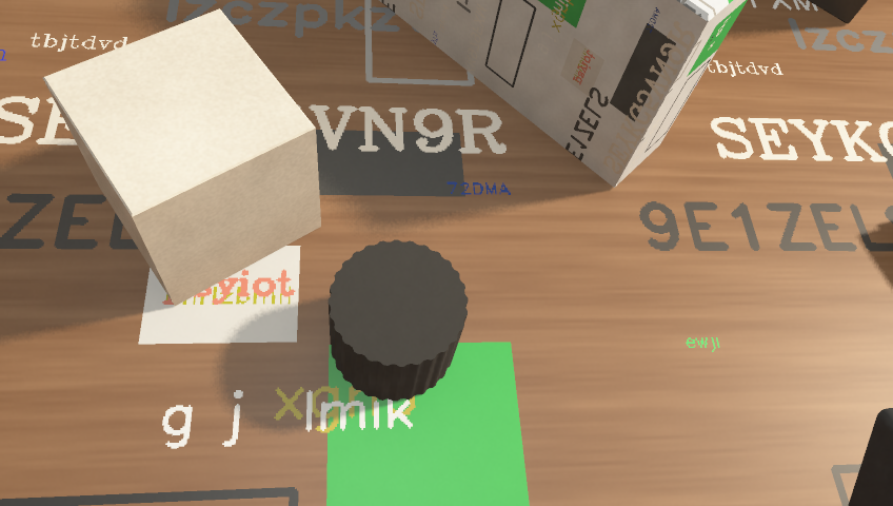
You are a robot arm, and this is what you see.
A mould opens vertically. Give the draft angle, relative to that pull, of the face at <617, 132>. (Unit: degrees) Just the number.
0
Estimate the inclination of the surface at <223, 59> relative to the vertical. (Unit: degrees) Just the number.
90
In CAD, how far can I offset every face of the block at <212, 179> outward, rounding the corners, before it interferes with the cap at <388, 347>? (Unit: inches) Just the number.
0.7
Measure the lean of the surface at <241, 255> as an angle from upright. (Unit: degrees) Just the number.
0
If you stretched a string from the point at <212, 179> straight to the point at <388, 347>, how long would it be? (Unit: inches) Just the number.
1.6
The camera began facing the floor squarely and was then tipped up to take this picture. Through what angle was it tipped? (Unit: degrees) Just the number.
30
